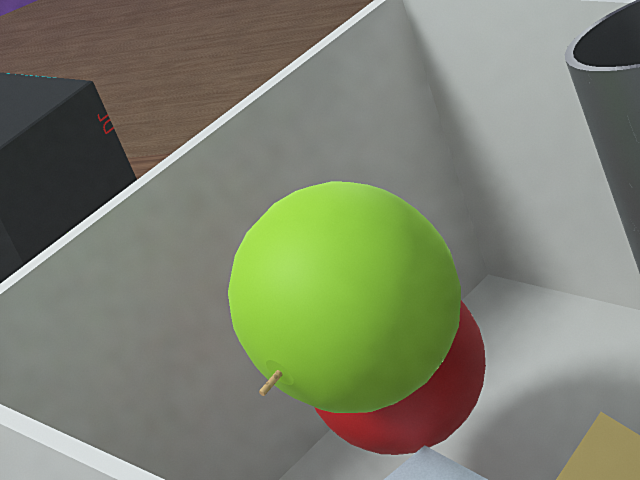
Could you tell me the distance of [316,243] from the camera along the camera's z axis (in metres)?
0.471

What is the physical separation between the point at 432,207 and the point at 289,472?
149 millimetres

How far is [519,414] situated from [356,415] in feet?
0.408

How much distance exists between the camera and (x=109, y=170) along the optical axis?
63.0 cm

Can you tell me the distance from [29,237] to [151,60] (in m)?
2.792

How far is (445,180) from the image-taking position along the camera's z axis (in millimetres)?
709

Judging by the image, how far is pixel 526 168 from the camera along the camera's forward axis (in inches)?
26.61

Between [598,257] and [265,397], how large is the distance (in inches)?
6.83

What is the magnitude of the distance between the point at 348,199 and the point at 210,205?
0.436 ft

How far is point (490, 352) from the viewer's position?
2.264ft

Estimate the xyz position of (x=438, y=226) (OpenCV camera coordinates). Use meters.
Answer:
(0.059, -0.007, 0.711)

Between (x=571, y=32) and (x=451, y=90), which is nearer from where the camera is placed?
(x=571, y=32)

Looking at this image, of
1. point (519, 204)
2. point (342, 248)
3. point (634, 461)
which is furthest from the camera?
point (519, 204)

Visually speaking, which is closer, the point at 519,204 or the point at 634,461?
the point at 634,461

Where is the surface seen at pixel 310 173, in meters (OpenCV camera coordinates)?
(-0.004, -0.030, 0.642)

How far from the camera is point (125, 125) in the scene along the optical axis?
10.106 ft

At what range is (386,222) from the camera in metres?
0.478

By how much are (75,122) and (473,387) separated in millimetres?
206

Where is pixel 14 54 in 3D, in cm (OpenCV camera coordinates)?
(-79.5, -48.2, 368.8)

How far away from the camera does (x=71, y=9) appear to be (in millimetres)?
3844

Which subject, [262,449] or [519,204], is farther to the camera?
[519,204]

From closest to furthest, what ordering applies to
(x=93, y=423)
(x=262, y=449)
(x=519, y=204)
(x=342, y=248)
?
(x=342, y=248), (x=93, y=423), (x=262, y=449), (x=519, y=204)

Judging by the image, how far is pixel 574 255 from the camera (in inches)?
27.15
